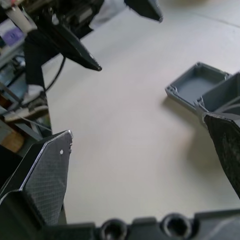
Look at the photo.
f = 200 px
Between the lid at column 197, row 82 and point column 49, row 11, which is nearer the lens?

Point column 49, row 11 sits closer.

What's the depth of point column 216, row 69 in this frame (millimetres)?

Roughly 282 millimetres from the viewpoint.

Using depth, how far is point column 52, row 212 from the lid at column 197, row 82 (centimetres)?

~27.6 centimetres

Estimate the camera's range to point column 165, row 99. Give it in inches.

11.6 inches, roughly.

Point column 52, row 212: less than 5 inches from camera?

Yep

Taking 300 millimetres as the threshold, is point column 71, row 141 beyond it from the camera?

Nope

